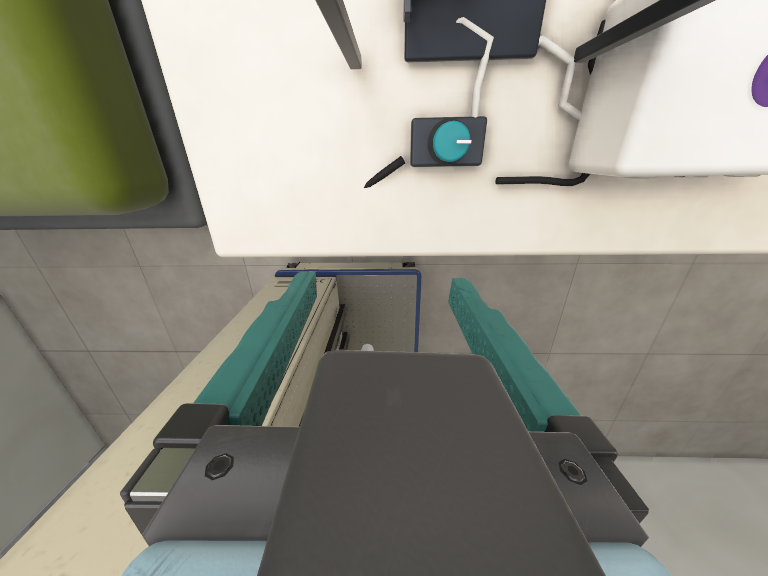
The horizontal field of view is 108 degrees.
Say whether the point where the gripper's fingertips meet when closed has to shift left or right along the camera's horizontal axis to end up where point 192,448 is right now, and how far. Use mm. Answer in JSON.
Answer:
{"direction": "left", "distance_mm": 43}

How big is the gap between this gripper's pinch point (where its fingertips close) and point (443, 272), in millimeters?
1137

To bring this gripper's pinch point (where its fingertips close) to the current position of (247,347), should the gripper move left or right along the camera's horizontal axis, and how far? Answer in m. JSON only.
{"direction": "left", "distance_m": 0.048}

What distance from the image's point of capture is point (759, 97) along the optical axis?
0.872 feet

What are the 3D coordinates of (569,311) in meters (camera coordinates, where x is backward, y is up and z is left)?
(-1.339, -0.113, -0.894)

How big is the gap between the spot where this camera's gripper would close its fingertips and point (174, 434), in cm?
12.0

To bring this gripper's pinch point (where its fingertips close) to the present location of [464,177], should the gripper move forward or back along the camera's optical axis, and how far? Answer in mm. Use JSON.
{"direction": "forward", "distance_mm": 239}

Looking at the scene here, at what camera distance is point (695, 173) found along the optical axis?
0.988ft

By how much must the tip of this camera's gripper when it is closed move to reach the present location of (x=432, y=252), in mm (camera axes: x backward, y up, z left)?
(-291, 58, -80)

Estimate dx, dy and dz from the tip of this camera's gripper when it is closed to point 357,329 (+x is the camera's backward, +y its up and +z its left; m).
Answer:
(-1.060, -0.184, 0.117)

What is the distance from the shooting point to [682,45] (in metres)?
0.252

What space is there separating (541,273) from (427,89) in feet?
3.699

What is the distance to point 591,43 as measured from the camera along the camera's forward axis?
30.3 cm

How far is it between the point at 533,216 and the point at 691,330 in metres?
1.619

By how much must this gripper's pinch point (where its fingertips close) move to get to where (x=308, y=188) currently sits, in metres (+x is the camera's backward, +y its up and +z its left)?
(-0.252, 0.150, 0.114)

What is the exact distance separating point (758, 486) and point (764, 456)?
281 mm

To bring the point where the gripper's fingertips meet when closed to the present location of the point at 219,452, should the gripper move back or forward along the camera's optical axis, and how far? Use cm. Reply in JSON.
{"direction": "back", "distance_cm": 11.5}

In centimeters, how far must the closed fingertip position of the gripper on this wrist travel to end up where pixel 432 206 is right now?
29.6

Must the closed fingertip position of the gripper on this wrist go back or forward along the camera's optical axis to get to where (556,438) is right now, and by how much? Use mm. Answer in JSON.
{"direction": "back", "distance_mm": 108}

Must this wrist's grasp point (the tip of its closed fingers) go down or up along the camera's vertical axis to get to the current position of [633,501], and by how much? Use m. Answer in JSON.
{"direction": "down", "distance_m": 0.046}
